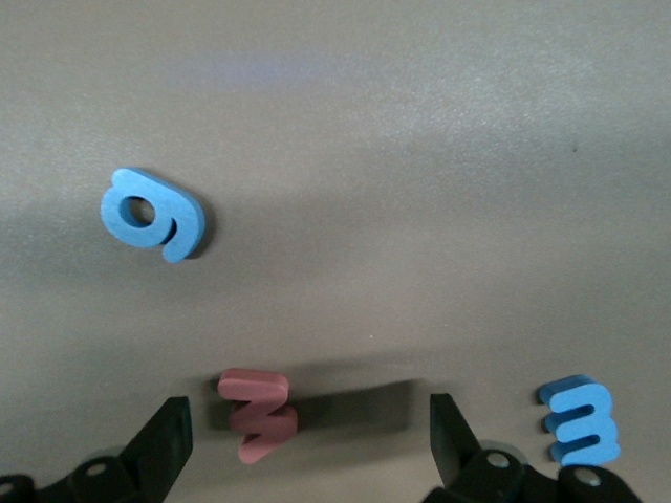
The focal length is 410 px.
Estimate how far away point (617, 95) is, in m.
0.143
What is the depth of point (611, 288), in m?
0.156
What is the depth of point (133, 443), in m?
0.115
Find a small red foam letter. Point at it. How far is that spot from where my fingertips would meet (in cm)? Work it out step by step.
Where the fingertips would meet: pixel (311, 400), depth ≈ 16.4 cm
Small red foam letter: pixel (266, 421), depth ≈ 14.9 cm
Forward = object depth − fingertip depth = 14.9 − 16.4 = -1.5 cm
Right of the fingertips ≈ -1.5 cm
Down from the fingertips ≈ 0.2 cm
Distance = √(forward² + right² + down²) = √((-1.5)² + (-1.5)² + 0.2²) = 2.1 cm
